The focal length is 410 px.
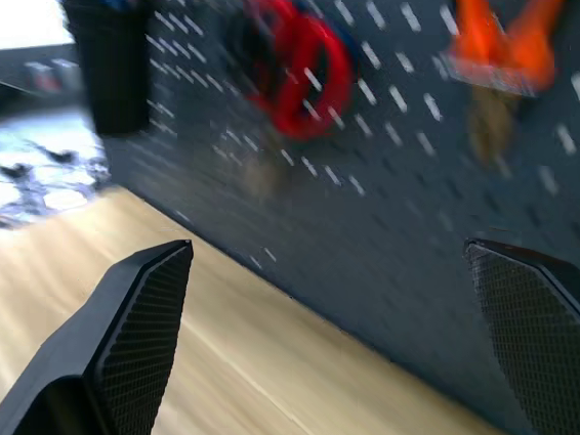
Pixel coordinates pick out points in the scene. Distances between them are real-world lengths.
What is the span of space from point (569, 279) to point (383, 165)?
7.91 inches

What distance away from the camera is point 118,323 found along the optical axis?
6.7 cm

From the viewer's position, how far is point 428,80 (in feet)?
0.725

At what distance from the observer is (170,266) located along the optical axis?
89 mm

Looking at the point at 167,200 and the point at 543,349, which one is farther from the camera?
the point at 167,200

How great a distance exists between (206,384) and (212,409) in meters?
0.024

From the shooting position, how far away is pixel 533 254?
8.3 cm

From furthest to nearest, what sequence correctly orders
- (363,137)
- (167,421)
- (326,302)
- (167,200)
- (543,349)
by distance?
(167,200)
(326,302)
(167,421)
(363,137)
(543,349)

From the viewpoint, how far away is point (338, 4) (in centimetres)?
23.8

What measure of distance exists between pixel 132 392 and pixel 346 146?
0.772 feet

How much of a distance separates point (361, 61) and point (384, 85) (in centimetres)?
2.1

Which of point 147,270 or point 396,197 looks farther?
point 396,197

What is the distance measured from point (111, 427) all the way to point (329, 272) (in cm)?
31.1

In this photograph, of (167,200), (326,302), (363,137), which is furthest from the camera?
(167,200)

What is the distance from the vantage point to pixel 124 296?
0.232 feet

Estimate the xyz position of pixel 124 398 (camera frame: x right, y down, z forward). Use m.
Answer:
(-0.027, 0.030, 0.066)

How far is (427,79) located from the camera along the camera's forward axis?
0.221m

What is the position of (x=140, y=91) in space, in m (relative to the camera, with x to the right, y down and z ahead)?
(-0.128, -0.109, 0.345)

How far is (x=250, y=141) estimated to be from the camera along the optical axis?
1.159ft

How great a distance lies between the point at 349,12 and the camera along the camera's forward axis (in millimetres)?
235

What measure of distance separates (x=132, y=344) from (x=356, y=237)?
0.265 meters

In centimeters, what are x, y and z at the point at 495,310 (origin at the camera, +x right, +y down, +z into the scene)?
(4.7, 2.1, 9.2)

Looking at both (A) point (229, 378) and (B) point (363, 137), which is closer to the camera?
(B) point (363, 137)
